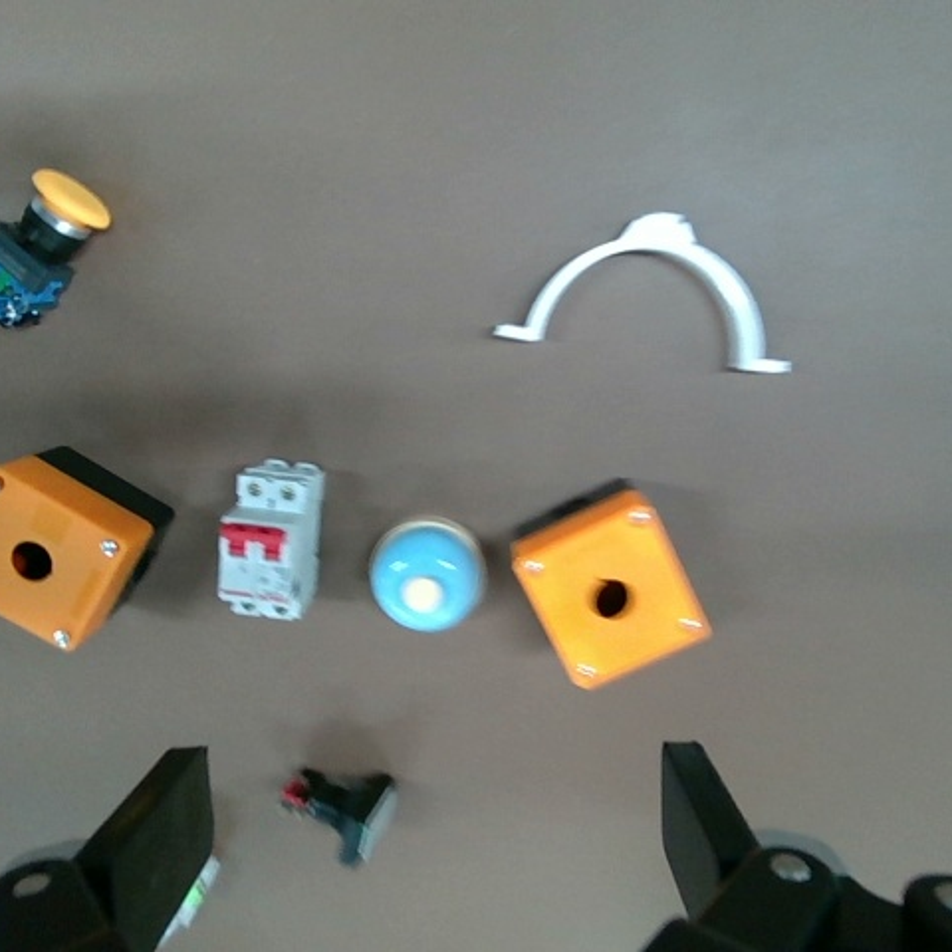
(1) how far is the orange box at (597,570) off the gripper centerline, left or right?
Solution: Right by 6.8cm.
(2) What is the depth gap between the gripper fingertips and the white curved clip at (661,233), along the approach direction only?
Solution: About 24.9cm.
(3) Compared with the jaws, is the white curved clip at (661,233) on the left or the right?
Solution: Right.
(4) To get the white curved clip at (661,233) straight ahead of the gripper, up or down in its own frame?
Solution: Up.
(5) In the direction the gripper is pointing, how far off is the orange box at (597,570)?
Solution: About 21.9cm.
